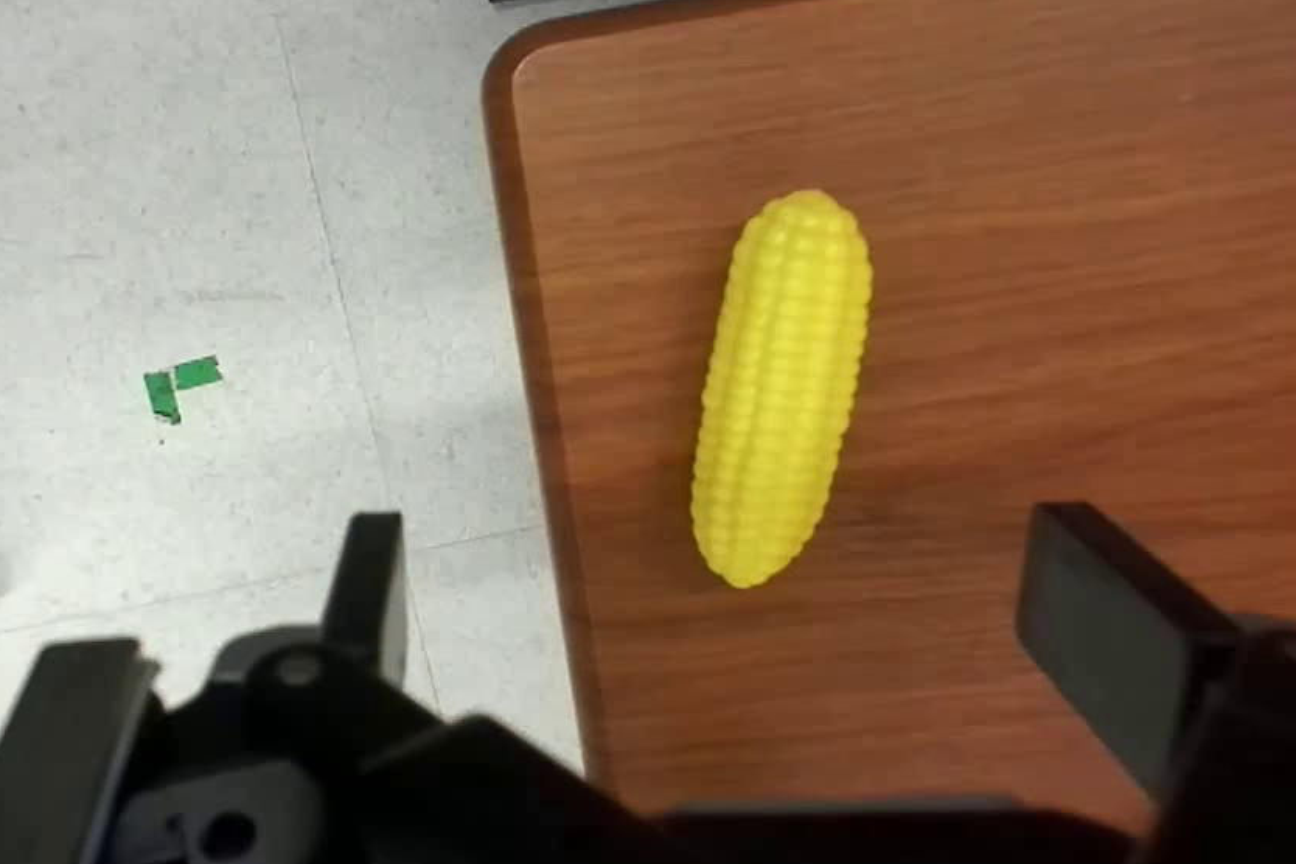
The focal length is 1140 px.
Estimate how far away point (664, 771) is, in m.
0.299
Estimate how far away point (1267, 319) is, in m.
0.273
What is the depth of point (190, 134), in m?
1.022
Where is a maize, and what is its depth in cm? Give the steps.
Location: (801, 269)
Endpoints: (738, 587), (821, 193)
Size in the image = √((821 - 738)² + (587 - 193)²) = 403 px
Actual size ≈ 9.2 cm
Depth = focal length · actual size / size in the image = 1140 · 9.2 / 403 = 26.0 cm
